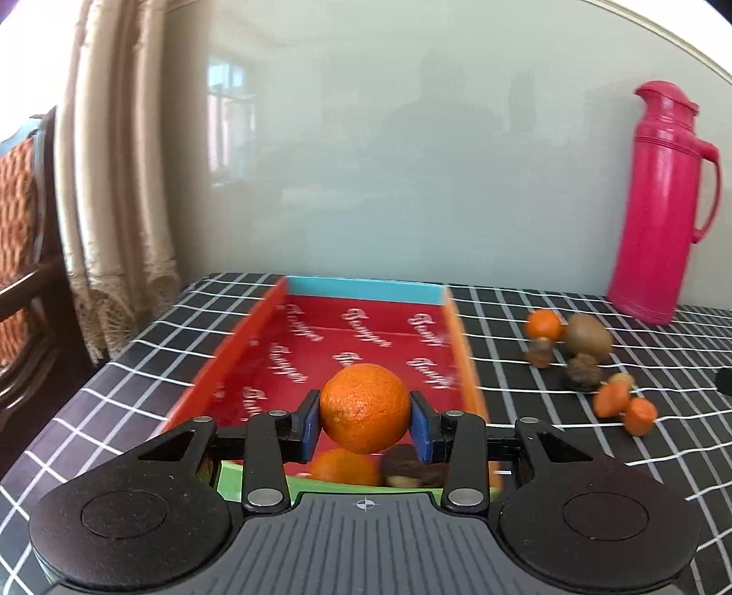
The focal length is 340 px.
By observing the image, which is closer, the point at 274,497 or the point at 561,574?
the point at 561,574

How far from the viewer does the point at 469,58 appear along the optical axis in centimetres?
38.7

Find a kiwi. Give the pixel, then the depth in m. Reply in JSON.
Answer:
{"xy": [588, 338], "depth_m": 0.300}

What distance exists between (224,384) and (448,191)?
41.9 centimetres

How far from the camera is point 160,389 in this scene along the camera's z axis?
264 mm

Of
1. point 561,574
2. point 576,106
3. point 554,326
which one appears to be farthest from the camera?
point 576,106

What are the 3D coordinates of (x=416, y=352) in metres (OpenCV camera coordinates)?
(0.050, 0.035, 0.331)

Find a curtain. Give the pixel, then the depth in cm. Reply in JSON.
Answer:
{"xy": [115, 183], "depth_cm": 41.9}

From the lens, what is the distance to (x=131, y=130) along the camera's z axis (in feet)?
1.32

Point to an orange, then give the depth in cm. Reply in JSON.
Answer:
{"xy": [365, 408], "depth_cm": 12.0}

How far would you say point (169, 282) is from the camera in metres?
0.53

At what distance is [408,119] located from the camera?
445 mm

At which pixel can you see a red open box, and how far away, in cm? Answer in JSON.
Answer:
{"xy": [366, 334], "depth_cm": 35.9}

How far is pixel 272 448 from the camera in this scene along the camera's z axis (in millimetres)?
80

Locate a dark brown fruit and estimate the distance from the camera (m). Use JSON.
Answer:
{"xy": [405, 465], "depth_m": 0.173}

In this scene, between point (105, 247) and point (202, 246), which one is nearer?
point (105, 247)

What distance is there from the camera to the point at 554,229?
481 mm

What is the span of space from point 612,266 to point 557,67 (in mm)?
353

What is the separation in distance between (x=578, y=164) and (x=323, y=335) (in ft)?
1.55

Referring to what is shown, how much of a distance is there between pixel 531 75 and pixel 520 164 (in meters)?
0.15

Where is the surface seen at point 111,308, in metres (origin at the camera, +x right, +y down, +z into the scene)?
(-0.424, -0.014, 0.457)

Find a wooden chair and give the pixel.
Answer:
[23,275]

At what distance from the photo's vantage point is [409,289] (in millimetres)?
341
